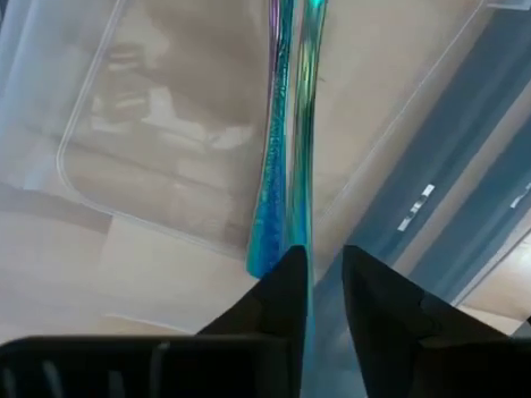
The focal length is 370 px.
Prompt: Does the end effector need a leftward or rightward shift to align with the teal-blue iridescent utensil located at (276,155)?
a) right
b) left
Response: b

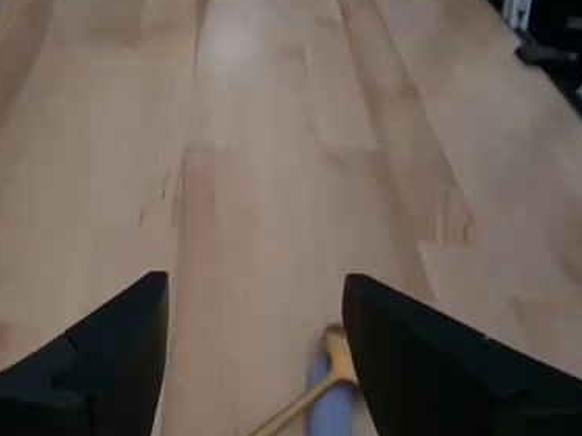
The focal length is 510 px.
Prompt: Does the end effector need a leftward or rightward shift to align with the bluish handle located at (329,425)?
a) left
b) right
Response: b

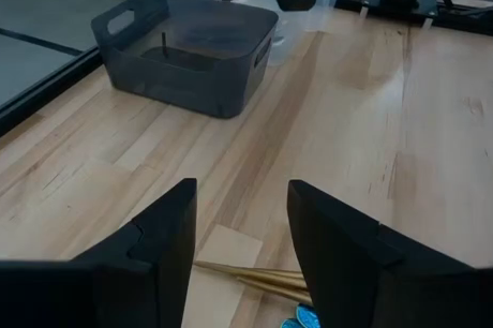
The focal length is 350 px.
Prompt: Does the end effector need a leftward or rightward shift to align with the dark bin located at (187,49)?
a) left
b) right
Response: a

